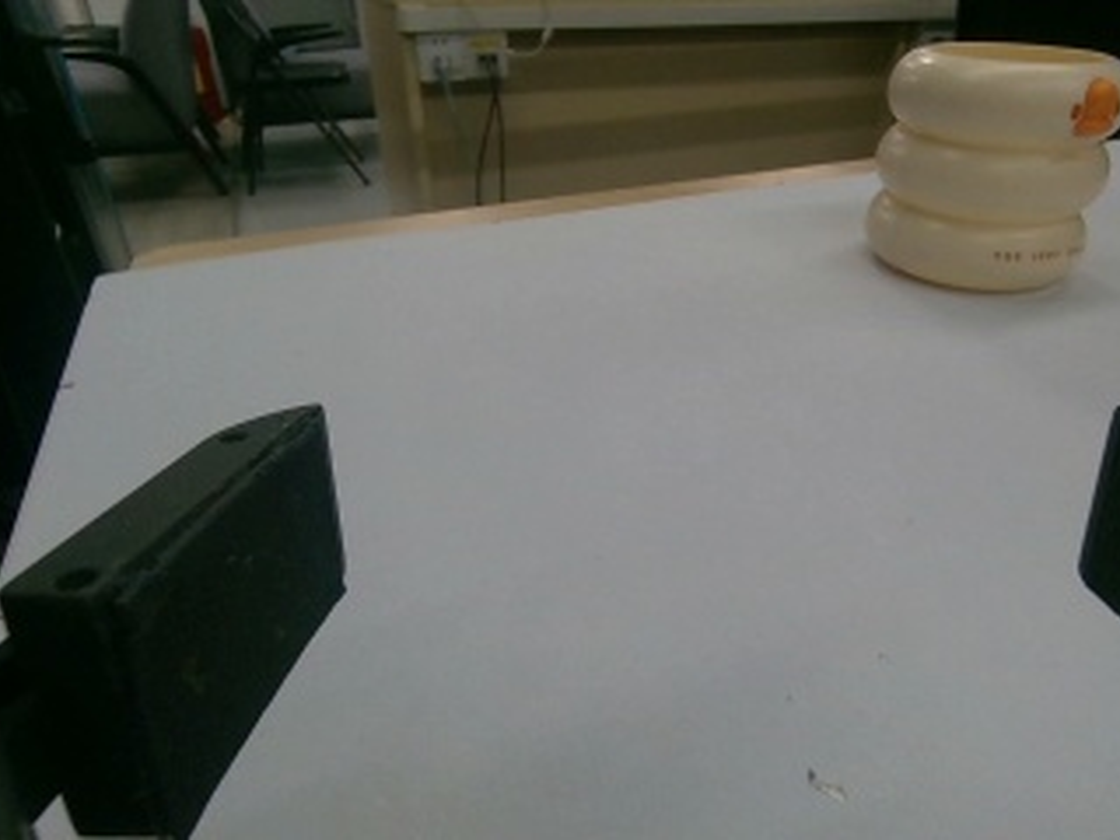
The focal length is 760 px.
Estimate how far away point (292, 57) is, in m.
3.078
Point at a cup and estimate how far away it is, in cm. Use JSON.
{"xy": [999, 166], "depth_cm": 32.3}
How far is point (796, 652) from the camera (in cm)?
17.1
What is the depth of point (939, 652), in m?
0.171
